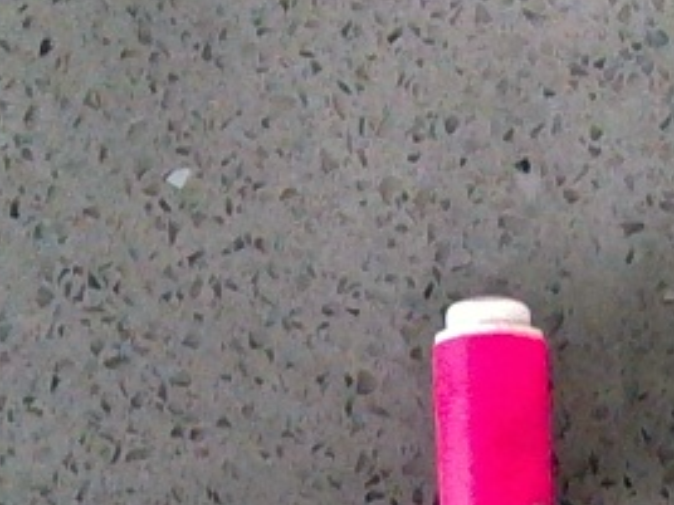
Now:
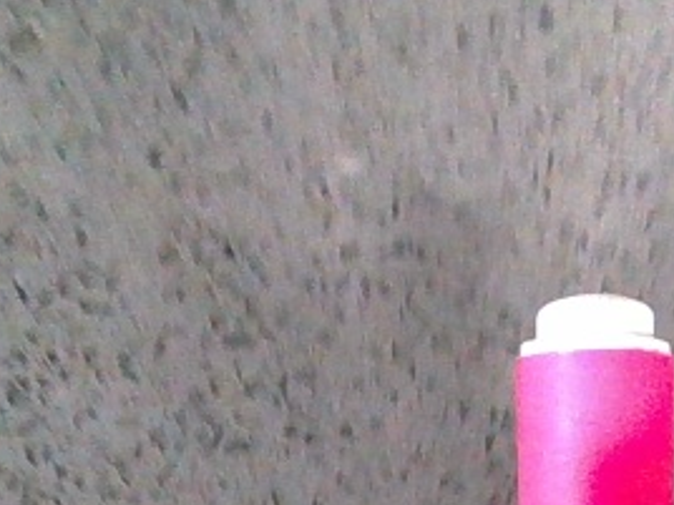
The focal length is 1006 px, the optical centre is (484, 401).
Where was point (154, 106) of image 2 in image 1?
[5, 162]
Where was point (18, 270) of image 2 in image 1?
out of view
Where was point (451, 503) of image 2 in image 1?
[325, 468]
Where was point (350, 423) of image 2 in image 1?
[226, 414]
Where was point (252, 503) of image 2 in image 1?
[157, 502]
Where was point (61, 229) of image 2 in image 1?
out of view
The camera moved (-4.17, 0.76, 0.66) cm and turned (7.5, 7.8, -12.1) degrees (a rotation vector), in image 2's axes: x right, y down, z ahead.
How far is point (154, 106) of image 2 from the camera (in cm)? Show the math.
In image 1: (5, 162)
Lens distortion: small
Without the rotation = (5, 162) rotated by (-7.5, -7.8, 12.1) degrees = (-105, 171)
Disparity in x = -105 - 154 = -259 px
Pixels from centre = -105 - 484 = -589 px
Depth = (focal length * move right - pixels from centre * move ahead) / disparity = (1006 * (-4.17) - (-589) * 0.66) / (-259) = (-4195.02 - (-388.74)) / (-259) = -3806.28 / (-259) = 14.7 cm
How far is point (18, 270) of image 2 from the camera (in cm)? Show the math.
In image 1: out of view, so can't triangulate
Estimated depth ≈ 13.8 cm
